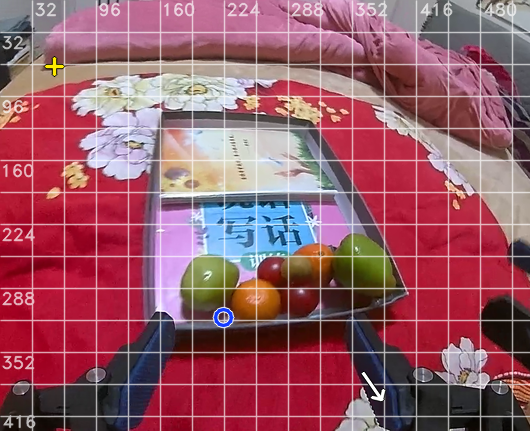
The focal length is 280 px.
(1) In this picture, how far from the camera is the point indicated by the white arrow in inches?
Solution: 2.7
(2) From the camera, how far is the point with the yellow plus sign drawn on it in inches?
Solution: 20.9
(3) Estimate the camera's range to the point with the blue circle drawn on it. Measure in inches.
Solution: 8.5
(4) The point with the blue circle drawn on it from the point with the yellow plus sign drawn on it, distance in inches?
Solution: 31.2
